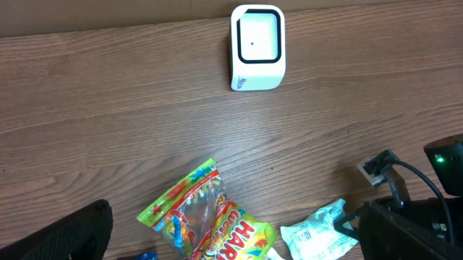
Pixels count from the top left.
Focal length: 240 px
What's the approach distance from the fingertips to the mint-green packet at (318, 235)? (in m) Close to 0.185 metres.
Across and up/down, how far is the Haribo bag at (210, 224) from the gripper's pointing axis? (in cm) Go 3.1 centimetres left and 20.1 centimetres down.
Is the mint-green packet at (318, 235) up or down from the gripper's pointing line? Go down.
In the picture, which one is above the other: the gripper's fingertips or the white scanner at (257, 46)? The white scanner at (257, 46) appears above the gripper's fingertips in the picture.
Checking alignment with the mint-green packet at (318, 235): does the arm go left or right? Right, I think.
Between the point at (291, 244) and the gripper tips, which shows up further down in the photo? The point at (291, 244) is further down in the photo.
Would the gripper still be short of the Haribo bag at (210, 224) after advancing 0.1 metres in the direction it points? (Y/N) Y
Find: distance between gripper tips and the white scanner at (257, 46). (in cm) Estimated at 33.3 centimetres.
